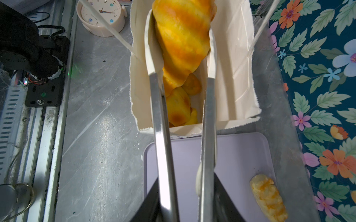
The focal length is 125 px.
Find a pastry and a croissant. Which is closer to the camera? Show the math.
Pastry: pixel (267, 198), depth ≈ 32.7 cm
Croissant: pixel (183, 34), depth ≈ 11.3 cm
Comparison: 11.3 < 32.7
Answer: croissant
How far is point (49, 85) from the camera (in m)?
0.33
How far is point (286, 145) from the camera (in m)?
0.42
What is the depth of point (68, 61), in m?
0.36
